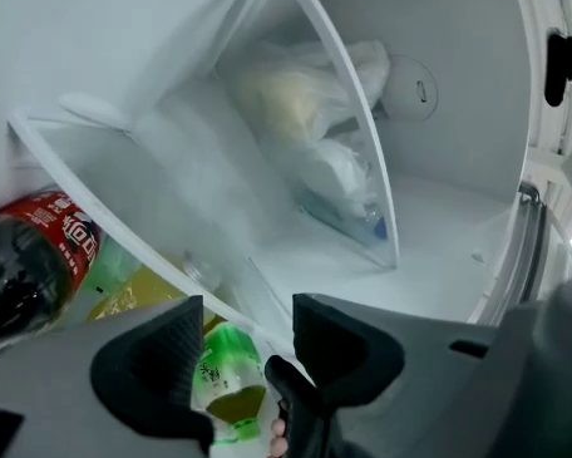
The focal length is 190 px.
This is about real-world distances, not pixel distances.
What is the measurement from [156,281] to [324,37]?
268 mm

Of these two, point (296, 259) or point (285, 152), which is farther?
point (296, 259)

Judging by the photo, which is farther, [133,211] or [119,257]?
[133,211]

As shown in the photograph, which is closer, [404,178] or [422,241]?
[422,241]

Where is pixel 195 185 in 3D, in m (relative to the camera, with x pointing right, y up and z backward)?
(-0.186, 0.089, -0.353)

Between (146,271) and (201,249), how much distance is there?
255mm

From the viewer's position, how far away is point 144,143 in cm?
26.7

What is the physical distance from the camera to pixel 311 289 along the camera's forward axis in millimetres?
367

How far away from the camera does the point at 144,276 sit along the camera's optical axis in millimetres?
164

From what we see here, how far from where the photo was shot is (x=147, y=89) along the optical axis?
156 mm

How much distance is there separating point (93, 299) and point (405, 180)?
619 mm

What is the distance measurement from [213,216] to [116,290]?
26.4 cm

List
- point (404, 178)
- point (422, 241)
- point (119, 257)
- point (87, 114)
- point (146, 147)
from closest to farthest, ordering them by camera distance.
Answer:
point (87, 114) < point (119, 257) < point (146, 147) < point (422, 241) < point (404, 178)

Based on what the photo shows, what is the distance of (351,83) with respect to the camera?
0.129 metres

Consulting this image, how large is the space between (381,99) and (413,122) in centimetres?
7.3

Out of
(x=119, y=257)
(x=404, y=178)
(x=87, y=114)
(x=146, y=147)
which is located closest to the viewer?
(x=87, y=114)

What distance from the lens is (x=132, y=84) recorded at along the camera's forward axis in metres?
0.116

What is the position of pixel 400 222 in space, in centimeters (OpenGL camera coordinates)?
(22.8, 0.8, -35.9)

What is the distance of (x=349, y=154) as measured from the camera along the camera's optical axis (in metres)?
0.251

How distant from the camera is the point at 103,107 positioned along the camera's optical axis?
0.105m

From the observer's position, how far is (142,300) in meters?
0.153

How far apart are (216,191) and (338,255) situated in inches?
11.38

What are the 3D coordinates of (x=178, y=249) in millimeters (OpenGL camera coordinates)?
(-240, -50, -386)
